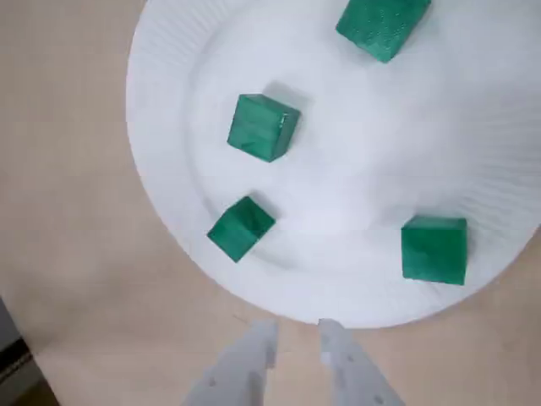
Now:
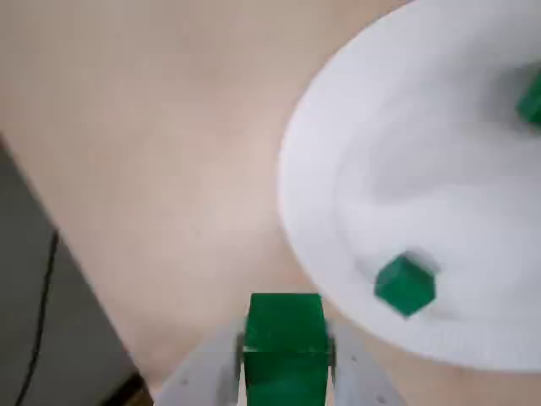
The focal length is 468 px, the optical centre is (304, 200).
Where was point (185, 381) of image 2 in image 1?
on the gripper
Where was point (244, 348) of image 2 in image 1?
on the gripper
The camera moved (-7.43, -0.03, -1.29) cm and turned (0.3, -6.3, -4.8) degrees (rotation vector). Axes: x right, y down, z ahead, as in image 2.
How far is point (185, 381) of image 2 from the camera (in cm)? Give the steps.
Match in image 1: it moves with the camera, so can't triangulate
Estimated depth ≈ 9.6 cm
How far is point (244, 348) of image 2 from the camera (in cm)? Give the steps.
Match in image 1: it moves with the camera, so can't triangulate
Estimated depth ≈ 11.6 cm
